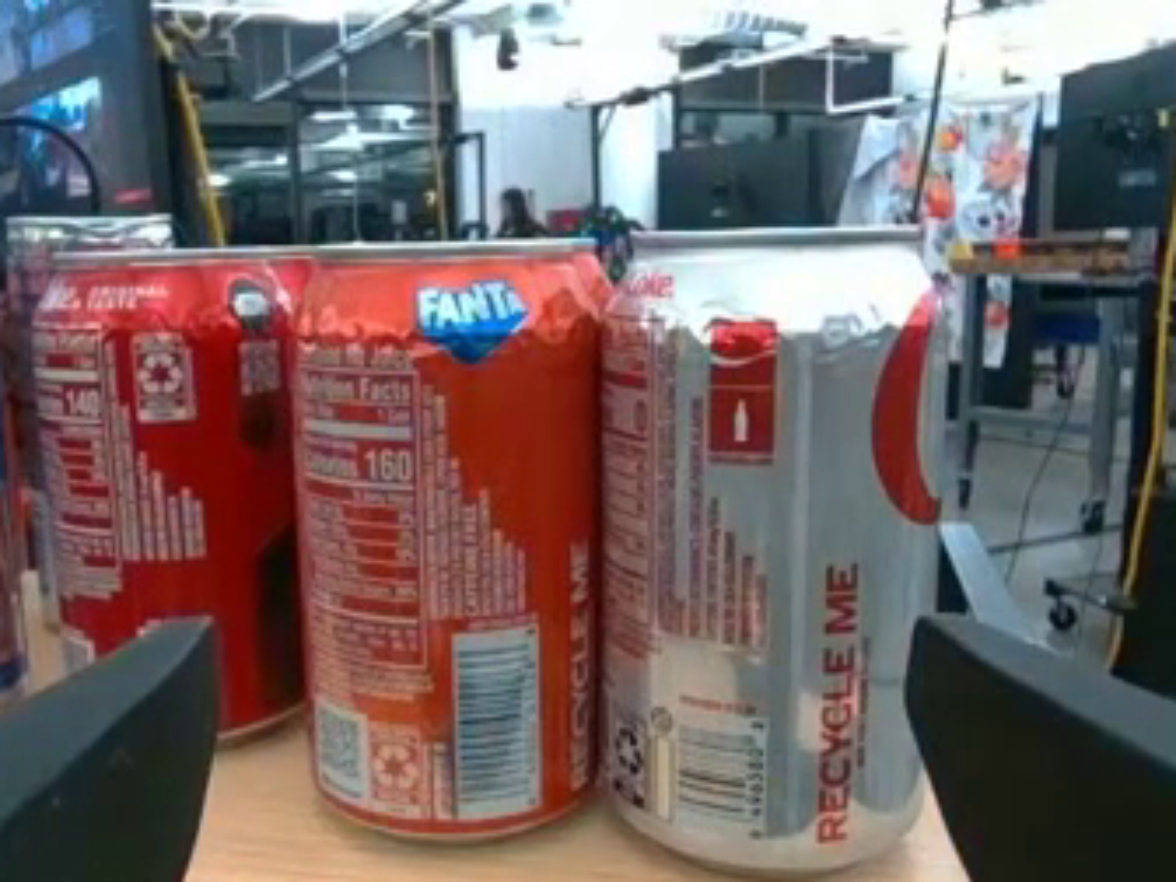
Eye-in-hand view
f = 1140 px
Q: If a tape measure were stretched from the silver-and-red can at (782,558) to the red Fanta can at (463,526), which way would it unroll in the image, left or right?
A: Left
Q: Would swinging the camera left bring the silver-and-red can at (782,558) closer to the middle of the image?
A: No
